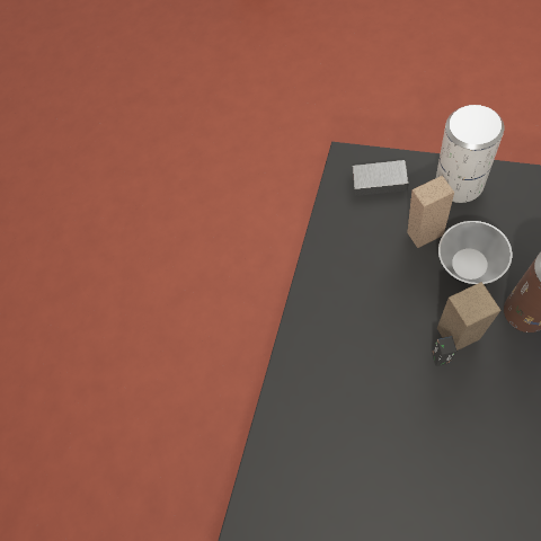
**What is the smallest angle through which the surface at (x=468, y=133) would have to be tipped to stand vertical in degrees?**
90°.

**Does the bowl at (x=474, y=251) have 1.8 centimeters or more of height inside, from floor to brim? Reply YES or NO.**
YES.

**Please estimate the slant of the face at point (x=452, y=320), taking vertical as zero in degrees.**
0°.

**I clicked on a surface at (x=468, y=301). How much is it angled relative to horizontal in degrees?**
0°.

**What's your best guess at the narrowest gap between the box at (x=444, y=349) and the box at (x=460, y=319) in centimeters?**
0.5 centimeters.

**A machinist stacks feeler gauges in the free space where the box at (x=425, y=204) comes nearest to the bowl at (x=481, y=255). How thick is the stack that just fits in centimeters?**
0.9 centimeters.

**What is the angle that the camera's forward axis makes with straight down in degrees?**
27°.

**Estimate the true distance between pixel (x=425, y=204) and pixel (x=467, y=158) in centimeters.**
8.3 centimeters.

